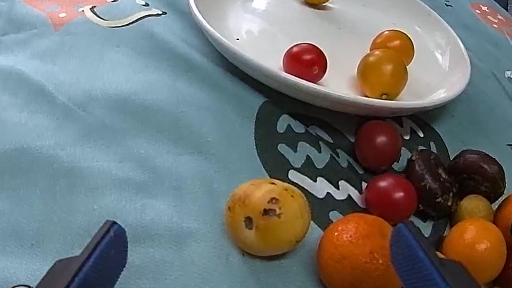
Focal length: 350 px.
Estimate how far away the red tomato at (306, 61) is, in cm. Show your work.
Physical span ≈ 3.1 cm
Edges: (283, 54), (327, 68)
Span in the image = √((327 - 283)² + (68 - 54)²) = 46 px
Depth = focal length · physical span / span in the image = 350 · 3.1 / 46 = 23.6 cm
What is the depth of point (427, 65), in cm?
29.7
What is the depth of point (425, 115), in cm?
25.9
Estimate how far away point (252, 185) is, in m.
0.159
